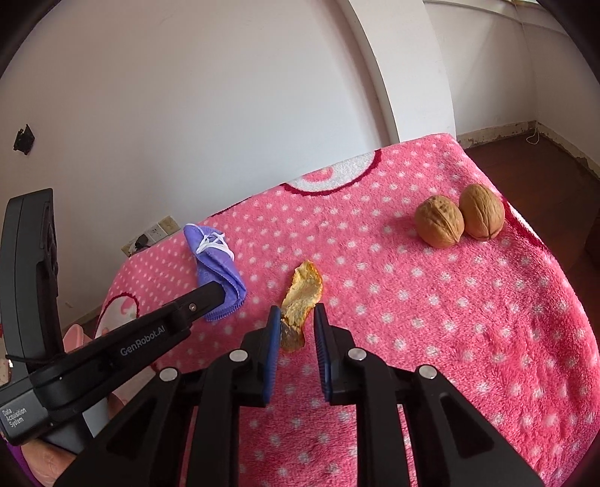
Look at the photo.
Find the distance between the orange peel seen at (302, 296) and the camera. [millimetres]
150 mm
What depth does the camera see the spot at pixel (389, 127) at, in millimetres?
718 mm
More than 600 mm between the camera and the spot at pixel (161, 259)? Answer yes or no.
No
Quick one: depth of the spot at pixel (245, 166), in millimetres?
827 mm
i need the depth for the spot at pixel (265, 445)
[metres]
0.097 m
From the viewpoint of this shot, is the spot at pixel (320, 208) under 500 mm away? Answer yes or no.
Yes
